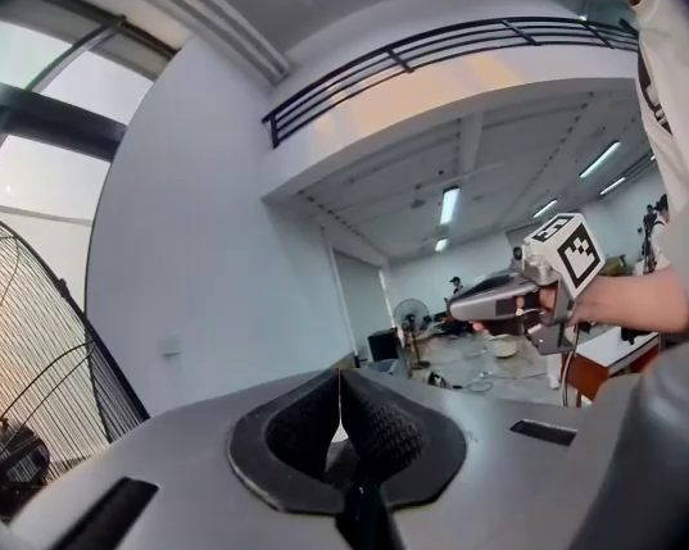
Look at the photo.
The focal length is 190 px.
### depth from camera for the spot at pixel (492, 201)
about 336.8 centimeters

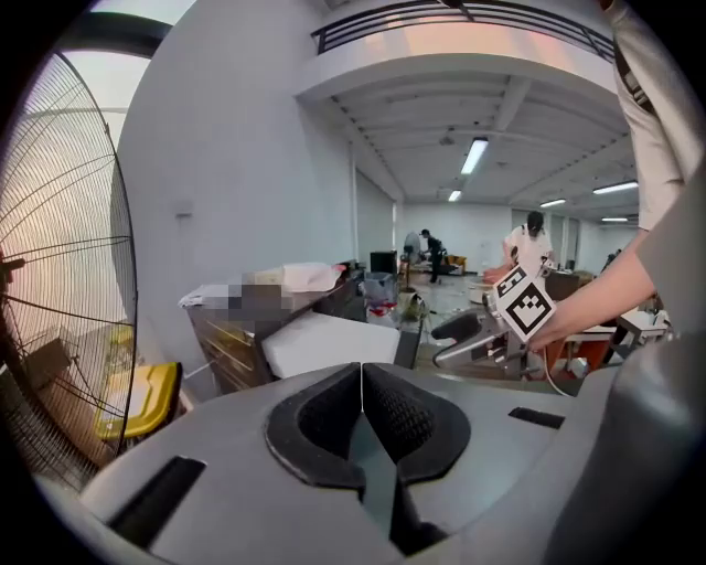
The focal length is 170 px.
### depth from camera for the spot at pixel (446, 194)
about 410.1 centimeters

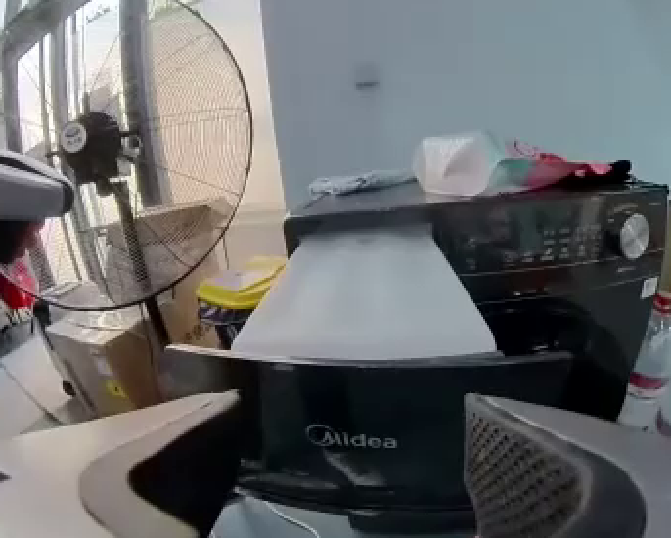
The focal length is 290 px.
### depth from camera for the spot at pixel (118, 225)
about 67.1 centimeters

